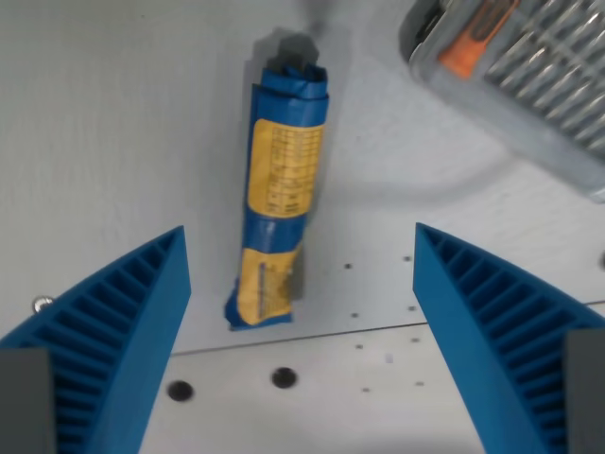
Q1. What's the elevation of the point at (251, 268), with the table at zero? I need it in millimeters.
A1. It's 32mm up.

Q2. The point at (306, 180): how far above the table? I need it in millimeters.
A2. Its height is 31mm.

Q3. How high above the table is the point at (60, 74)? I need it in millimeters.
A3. It's 0mm up.

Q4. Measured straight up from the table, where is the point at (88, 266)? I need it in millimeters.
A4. Its height is 0mm.

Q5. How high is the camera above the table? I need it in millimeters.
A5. It's 298mm up.

